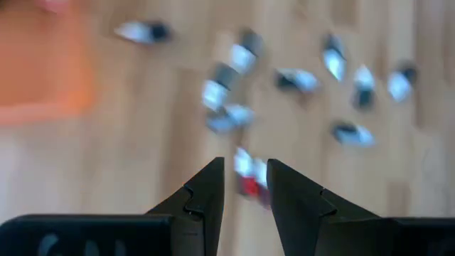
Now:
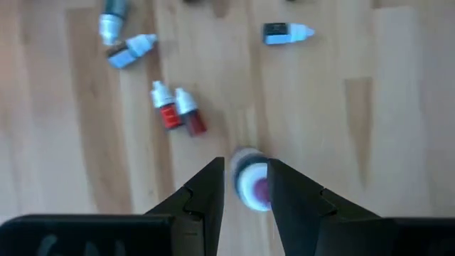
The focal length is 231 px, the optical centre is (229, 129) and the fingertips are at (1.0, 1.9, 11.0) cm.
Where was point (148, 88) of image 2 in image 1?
[232, 152]
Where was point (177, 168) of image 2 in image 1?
[243, 240]
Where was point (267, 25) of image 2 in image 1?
[339, 123]
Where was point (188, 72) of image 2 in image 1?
[269, 146]
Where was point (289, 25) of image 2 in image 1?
[357, 127]
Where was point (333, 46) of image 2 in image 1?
[385, 153]
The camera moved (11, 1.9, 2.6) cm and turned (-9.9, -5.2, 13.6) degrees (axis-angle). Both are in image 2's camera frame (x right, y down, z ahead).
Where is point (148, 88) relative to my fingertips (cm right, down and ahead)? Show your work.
Same point in image 1: (232, 152)
Lens distortion: small
Without the rotation = (232, 152) rotated by (9.9, 5.2, -13.6) degrees = (254, 108)
Parallax in x = 254 - 148 = 106 px
Pixels from centre = 254 - 229 = 25 px
Depth = (focal length * move right - pixels from centre * move ahead) / parallax = (231 * 11 - 25 * 2.6) / 106 = (2541 - 65) / 106 = 2476 / 106 = 23.4 cm
Right of the camera = (x - centre x) * depth / focal length = (148 - 229) * 23.4 / 231 = -8.2 cm
Down from the camera = (y - centre y) * depth / focal length = (88 - 129) * 23.4 / 231 = -4.2 cm
From the fingertips = (right, down, depth) - fingertips = (-8.2, -4.2, 23.4) - (1.0, 1.9, 11.0) = (-9.2, -6.1, 12.4) cm
Between the fingers? no
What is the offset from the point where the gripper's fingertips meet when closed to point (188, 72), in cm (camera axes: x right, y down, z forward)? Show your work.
Same point in image 1: (269, 146)
Lens distortion: small
Without the rotation = (269, 146) rotated by (9.9, 5.2, -13.6) degrees = (289, 94)
Parallax in x = 289 - 188 = 101 px
Pixels from centre = 289 - 229 = 60 px
Depth = (focal length * move right - pixels from centre * move ahead) / parallax = (231 * 11 - 60 * 2.6) / 101 = (2541 - 156) / 101 = 2385 / 101 = 23.6 cm
Right of the camera = (x - centre x) * depth / focal length = (188 - 229) * 23.6 / 231 = -4.2 cm
Down from the camera = (y - centre y) * depth / focal length = (72 - 129) * 23.6 / 231 = -5.8 cm
From the fingertips = (right, down, depth) - fingertips = (-4.2, -5.8, 23.6) - (1.0, 1.9, 11.0) = (-5.2, -7.7, 12.6) cm
Between the fingers? no
